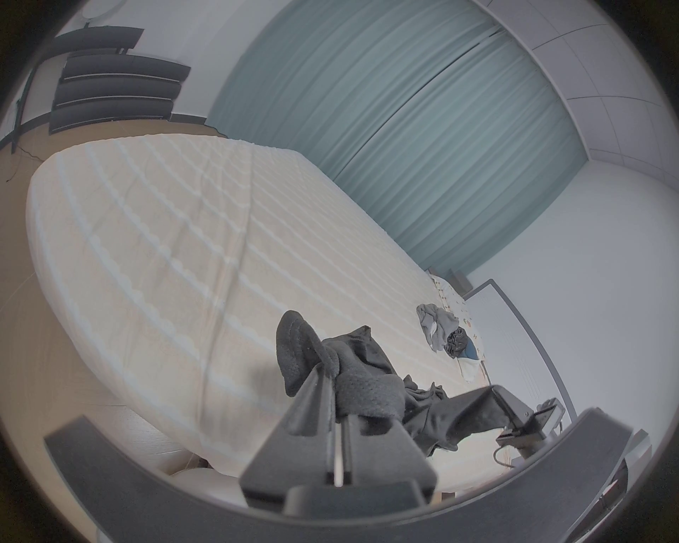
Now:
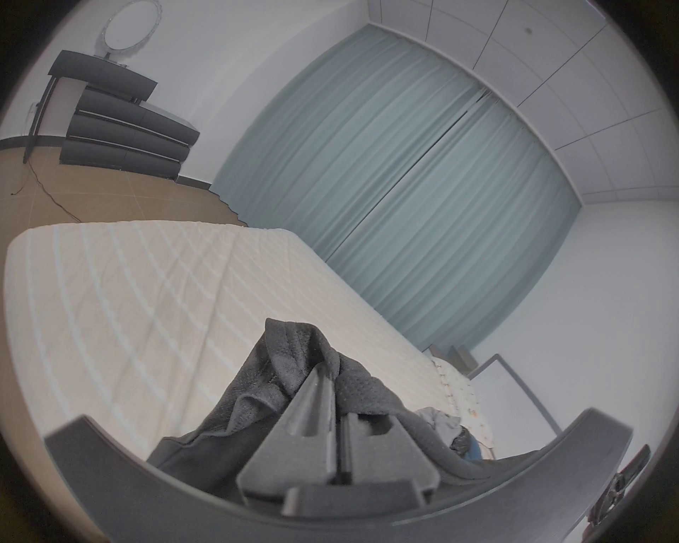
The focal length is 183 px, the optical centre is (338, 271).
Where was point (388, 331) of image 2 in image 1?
[393, 243]
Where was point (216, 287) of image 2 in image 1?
[248, 181]
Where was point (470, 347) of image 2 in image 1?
[466, 272]
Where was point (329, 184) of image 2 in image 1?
[333, 104]
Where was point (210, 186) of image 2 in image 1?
[205, 119]
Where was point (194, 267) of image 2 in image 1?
[226, 165]
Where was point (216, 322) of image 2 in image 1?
[255, 203]
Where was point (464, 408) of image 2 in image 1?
[459, 317]
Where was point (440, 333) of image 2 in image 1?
[440, 254]
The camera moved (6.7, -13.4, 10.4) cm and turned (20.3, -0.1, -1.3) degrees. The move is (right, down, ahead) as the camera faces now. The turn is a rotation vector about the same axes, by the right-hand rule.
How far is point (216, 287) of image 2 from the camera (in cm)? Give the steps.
Same point in image 1: (248, 181)
Lens distortion: too large to triangulate
Estimated depth: about 42.9 cm
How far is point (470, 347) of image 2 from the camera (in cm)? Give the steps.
Same point in image 1: (466, 272)
Lens distortion: too large to triangulate
Estimated depth: about 154.1 cm
